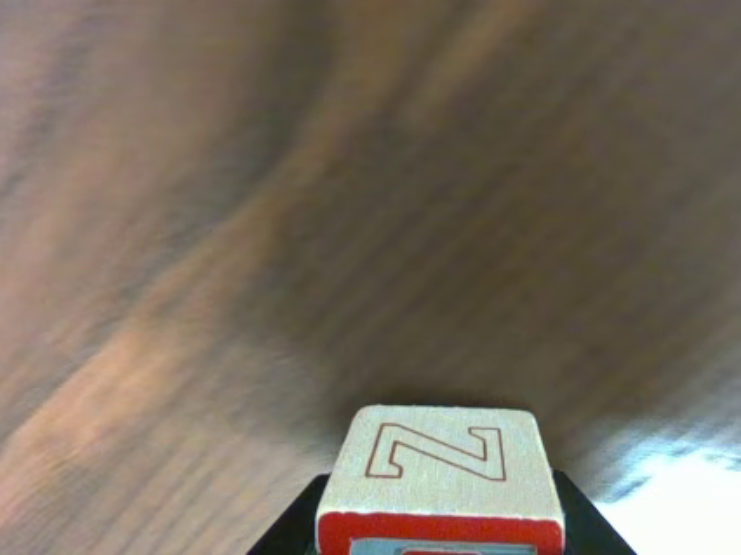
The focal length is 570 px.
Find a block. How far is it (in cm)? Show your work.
Position in the image: (440, 512)
Edges: (317, 514), (560, 514)
Size in pixels = 560 - 317 = 243 px
Actual size ≈ 3.0 cm
Distance from the camera = focal length * actual size / size in pixels = 570 * 3.0 / 243 = 7.0 cm
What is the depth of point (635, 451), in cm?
9.3
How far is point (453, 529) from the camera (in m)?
0.067
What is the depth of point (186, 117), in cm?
9.3
